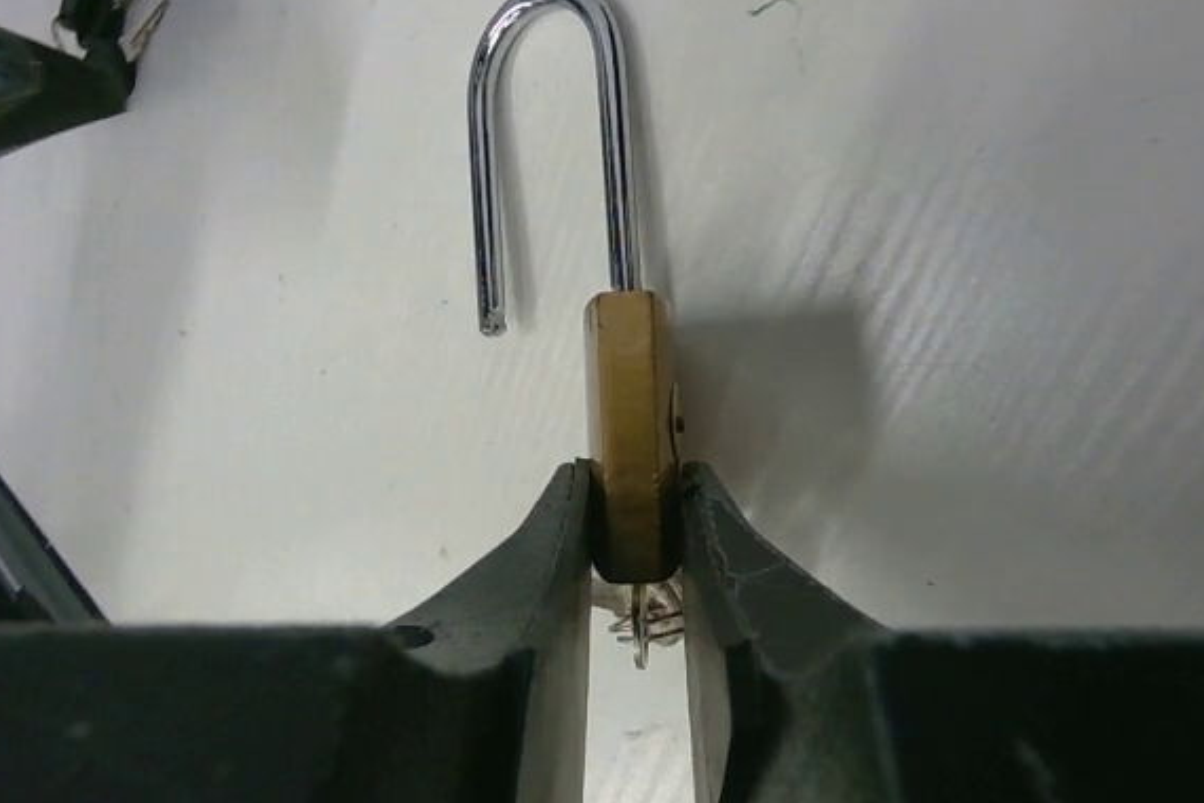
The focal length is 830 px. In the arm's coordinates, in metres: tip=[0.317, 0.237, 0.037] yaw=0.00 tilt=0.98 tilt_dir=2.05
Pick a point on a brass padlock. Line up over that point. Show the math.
Brass padlock: pixel (630, 349)
Where the gripper would land: (720, 458)
Error right in the picture ≈ 0.010 m, ignoring height (the point only appears left of the landing spot because of the viewpoint)
Error up in the picture ≈ 0.023 m
Picture right, in the arm's axes = (cos(yaw), sin(yaw)) = (cos(0.00), sin(0.00)) = (1.000, 0.000)
Picture up, in the arm's axes = (-sin(yaw), cos(yaw)) = (0.000, 1.000)
Move = error right × picture right + error up × picture up = 0.010 × (1.000, 0.000) + 0.023 × (0.000, 1.000) = (0.010, 0.023) m
New position = tip + move = (0.317, 0.237) + (0.010, 0.023) = (0.327, 0.260) m
Distance to move = √(0.010² + 0.023²) = 0.025 m
Lined up already (within 0.02 m)? 0.025 ≥ 0.02, so no
